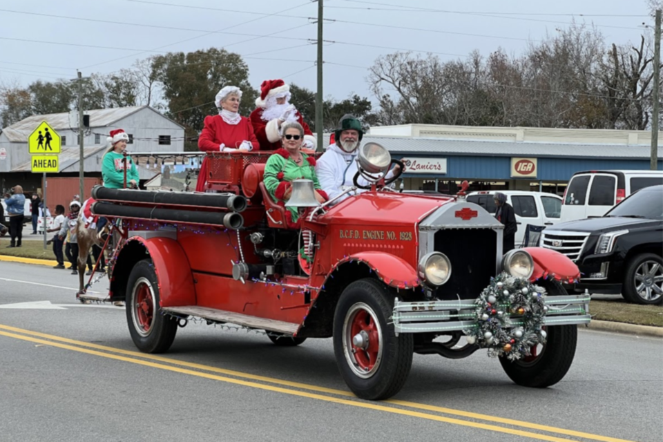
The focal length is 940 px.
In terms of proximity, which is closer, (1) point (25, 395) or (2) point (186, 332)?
(1) point (25, 395)

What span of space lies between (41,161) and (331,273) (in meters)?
21.2

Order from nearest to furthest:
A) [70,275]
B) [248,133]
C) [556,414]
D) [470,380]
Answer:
[556,414] < [470,380] < [248,133] < [70,275]

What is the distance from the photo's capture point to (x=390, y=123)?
7462cm

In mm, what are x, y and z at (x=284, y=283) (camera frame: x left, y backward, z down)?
(431, -8594, 569)

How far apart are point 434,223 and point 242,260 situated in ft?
8.36

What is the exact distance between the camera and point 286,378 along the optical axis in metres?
8.45

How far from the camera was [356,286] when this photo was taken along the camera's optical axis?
7340 millimetres

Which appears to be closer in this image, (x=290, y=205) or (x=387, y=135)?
(x=290, y=205)

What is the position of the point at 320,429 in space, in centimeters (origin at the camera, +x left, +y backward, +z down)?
(8, -645, 142)

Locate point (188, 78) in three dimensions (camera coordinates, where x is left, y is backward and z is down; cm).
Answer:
(1168, -7688, -1162)

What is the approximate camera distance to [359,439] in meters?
6.15

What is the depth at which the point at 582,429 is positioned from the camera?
6445 mm

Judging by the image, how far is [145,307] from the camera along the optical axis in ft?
32.9

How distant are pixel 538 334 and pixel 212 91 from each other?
72.6m

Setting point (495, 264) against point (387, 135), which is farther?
point (387, 135)

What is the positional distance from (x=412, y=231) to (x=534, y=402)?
5.38ft

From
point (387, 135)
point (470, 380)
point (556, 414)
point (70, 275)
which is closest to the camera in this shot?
point (556, 414)

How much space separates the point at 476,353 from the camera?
10.1 m

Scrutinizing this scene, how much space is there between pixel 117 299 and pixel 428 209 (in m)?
4.72

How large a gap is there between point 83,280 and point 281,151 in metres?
6.51

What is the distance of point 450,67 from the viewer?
241 ft

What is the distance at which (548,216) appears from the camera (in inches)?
993
